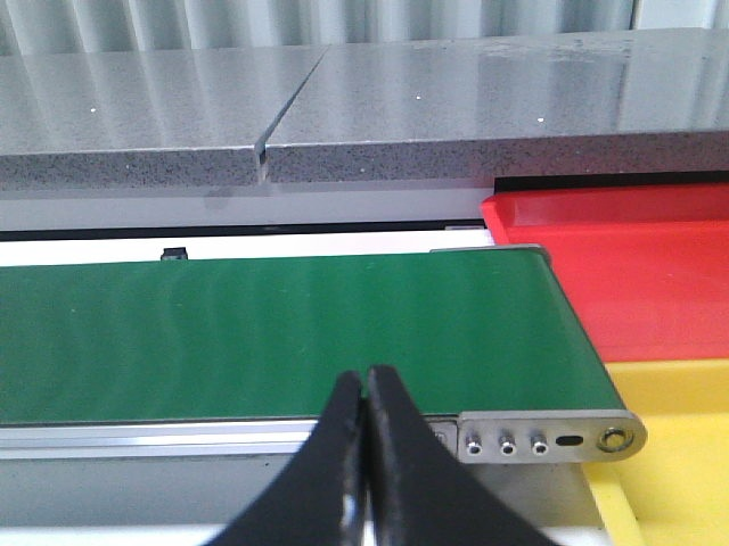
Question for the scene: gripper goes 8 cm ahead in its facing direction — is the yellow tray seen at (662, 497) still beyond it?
Yes.

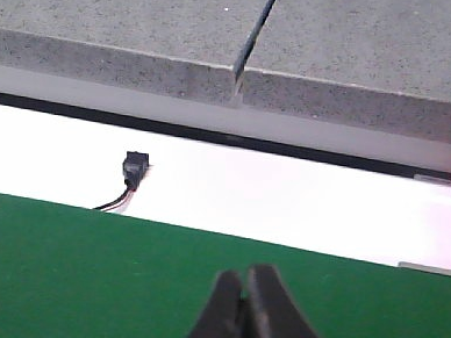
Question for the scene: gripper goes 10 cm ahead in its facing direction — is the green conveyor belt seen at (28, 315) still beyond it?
Yes.

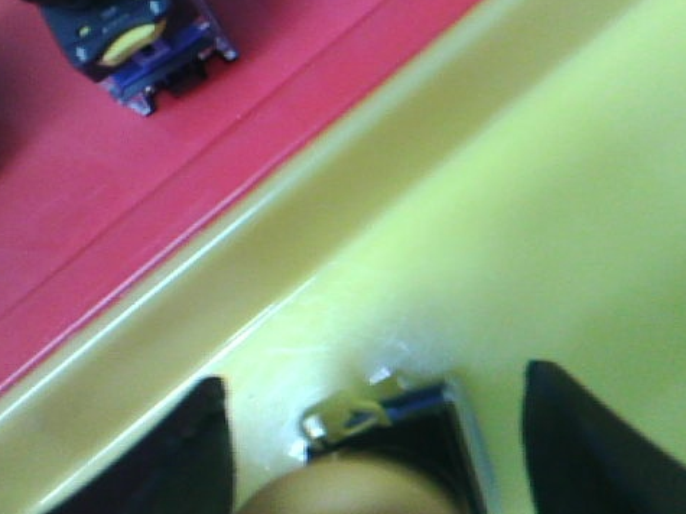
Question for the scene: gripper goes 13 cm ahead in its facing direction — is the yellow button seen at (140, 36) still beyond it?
No.

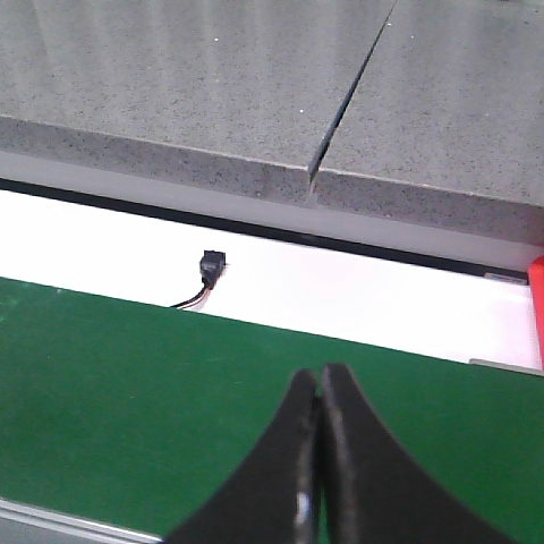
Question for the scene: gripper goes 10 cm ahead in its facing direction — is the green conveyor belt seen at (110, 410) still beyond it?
Yes.

